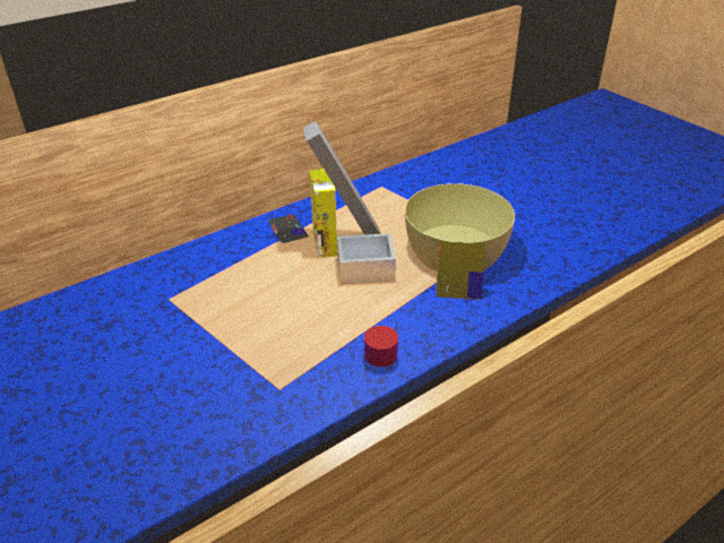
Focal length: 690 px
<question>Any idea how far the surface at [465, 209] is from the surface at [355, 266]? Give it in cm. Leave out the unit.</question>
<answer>27</answer>
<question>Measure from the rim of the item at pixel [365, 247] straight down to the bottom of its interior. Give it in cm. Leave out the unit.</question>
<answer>4</answer>
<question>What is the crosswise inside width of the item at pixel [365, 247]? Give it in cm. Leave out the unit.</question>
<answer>6</answer>
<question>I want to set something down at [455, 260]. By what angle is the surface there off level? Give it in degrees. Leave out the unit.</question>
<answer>69</answer>
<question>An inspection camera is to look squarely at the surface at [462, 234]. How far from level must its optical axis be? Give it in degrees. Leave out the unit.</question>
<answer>90</answer>
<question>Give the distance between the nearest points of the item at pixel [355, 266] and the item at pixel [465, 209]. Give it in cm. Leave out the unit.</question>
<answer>3</answer>
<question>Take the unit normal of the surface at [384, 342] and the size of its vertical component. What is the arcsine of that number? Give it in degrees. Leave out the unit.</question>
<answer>89</answer>
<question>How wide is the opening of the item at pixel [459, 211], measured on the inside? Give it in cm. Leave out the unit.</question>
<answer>19</answer>
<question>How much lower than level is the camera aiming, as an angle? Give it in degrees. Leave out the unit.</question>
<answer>37</answer>
